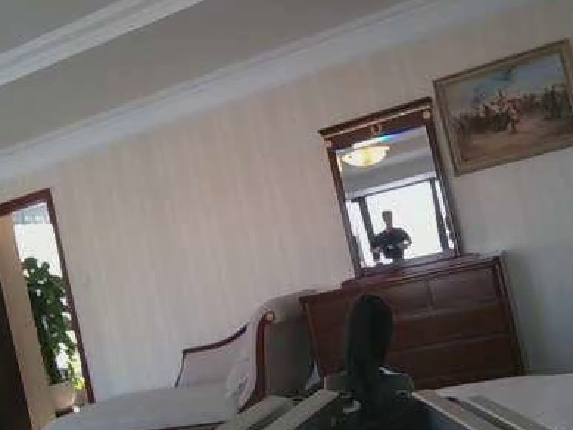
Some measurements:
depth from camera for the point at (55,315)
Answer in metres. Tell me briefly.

About 5.31 m.

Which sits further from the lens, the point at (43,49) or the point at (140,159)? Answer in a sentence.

The point at (140,159) is further away.

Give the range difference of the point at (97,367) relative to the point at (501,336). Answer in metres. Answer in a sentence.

It's 1.69 m farther away.

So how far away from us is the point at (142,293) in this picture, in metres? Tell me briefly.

4.43 m, roughly.

